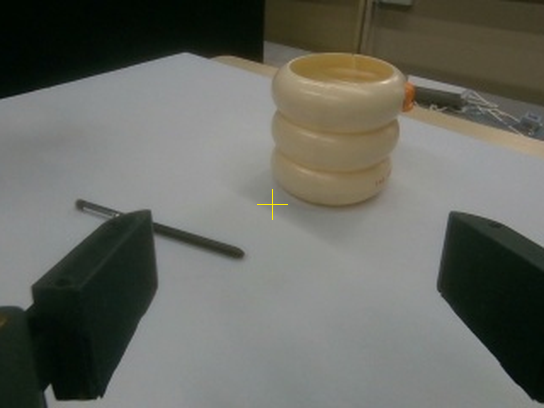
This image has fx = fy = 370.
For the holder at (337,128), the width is 9.4 cm.
